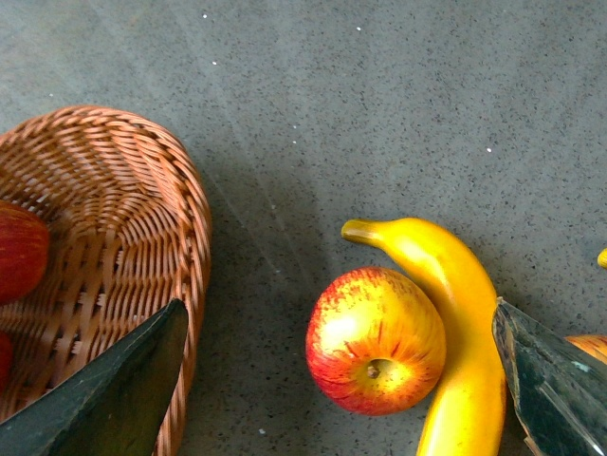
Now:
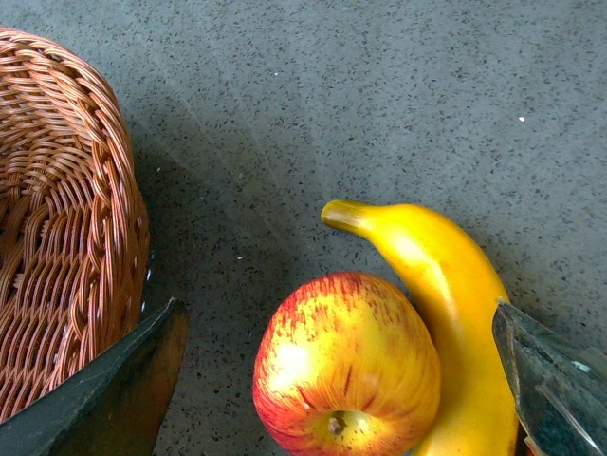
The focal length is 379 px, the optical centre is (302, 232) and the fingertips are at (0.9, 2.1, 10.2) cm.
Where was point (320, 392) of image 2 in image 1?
[361, 343]
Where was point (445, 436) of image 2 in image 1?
[452, 382]
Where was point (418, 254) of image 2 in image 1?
[420, 252]
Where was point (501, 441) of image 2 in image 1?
[494, 379]
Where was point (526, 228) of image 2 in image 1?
[501, 231]
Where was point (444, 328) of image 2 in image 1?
[444, 303]
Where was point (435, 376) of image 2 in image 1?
[441, 331]
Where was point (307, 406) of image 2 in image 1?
[352, 355]
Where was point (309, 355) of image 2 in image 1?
[351, 318]
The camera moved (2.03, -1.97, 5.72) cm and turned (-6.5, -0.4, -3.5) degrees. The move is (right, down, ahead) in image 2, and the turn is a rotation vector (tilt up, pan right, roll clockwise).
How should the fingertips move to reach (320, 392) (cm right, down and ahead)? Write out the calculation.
Same point in image 1: (361, 343)
Lens distortion: small
With the camera's turn undone = (361, 343) rotated by (6.5, 0.4, 3.5) degrees = (357, 301)
Disparity in y = 301 − 392 = -91 px
Pixels from centre = 301 − 232 = 69 px
Depth = (focal length × move down − pixels from centre × move ahead) / disparity = (379 × (-1.97) − 69 × 5.72) / (-91) = (-746.63 − 394.68) / (-91) = -1141.31 / (-91) = 12.5 cm
Right of the camera = (x − centre x) × depth / focal length = (320 − 302) × 12.5 / 379 = 0.6 cm
Down from the camera = (y − centre y) × depth / focal length = (392 − 232) × 12.5 / 379 = 5.3 cm
Offset = (right, down, depth) − fingertips = (0.6, 5.3, 12.5) − (0.9, 2.1, 10.2) = (-0.3, 3.2, 2.3) cm
Between the fingers? no
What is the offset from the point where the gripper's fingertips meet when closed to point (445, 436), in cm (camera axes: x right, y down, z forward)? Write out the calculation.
Same point in image 1: (452, 382)
Lens distortion: small
With the camera's turn undone = (452, 382) rotated by (6.5, 0.4, 3.5) degrees = (441, 343)
Disparity in y = 343 − 436 = -93 px
Pixels from centre = 343 − 232 = 111 px
Depth = (focal length × move down − pixels from centre × move ahead) / disparity = (379 × (-1.97) − 111 × 5.72) / (-93) = (-746.63 − 634.92) / (-93) = -1381.55 / (-93) = 14.9 cm
Right of the camera = (x − centre x) × depth / focal length = (445 − 302) × 14.9 / 379 = 5.6 cm
Down from the camera = (y − centre y) × depth / focal length = (436 − 232) × 14.9 / 379 = 8.0 cm
Offset = (right, down, depth) − fingertips = (5.6, 8.0, 14.9) − (0.9, 2.1, 10.2) = (4.7, 5.9, 4.7) cm
Between the fingers? no
